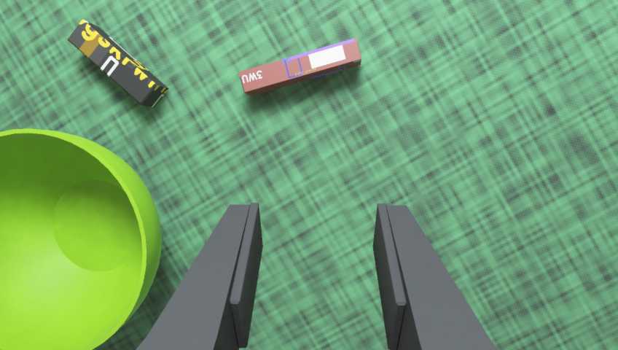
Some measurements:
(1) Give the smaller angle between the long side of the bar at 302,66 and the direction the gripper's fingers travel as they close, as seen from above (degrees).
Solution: 15
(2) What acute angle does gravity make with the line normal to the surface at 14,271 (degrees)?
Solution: 57
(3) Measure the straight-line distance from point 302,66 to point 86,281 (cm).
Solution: 18.4
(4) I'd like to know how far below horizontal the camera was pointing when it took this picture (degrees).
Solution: 83
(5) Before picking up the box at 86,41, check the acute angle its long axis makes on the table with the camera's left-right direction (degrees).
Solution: 41
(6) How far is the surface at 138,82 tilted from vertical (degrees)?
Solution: 90
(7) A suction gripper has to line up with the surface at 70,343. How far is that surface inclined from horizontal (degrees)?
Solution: 83
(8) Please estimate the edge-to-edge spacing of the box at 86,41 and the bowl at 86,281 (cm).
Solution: 3.2
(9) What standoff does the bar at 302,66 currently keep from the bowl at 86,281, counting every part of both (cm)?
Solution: 7.2
